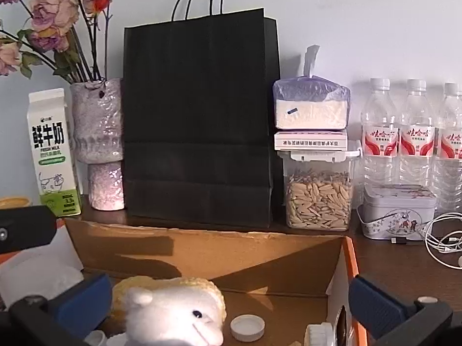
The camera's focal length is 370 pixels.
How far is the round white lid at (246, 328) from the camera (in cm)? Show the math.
Real size: about 3.0 cm
Edges: (230, 328), (264, 328)
Apparent size = 264 - 230 = 34 px
Distance = focal length * real size / apparent size = 370 * 3.0 / 34 = 32.6 cm
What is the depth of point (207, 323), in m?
0.22
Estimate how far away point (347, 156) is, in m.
0.48
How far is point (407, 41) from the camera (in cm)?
51.3
